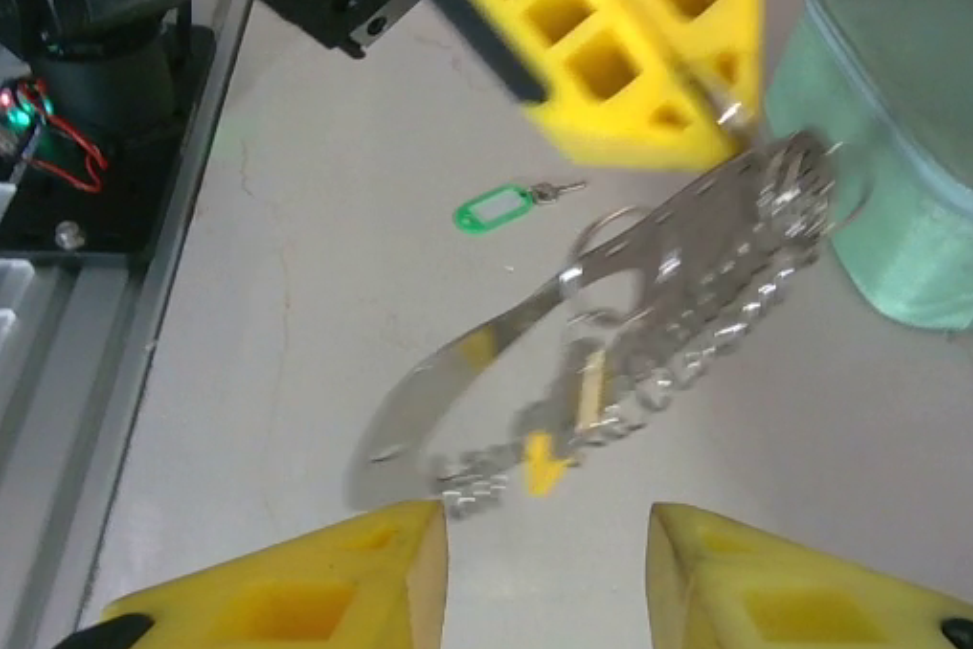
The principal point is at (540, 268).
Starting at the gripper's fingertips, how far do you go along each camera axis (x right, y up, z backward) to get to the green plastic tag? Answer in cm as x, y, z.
(-1.9, 7.1, -33.4)

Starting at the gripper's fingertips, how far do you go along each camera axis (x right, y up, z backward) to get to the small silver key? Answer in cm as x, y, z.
(0.2, 7.7, -34.4)

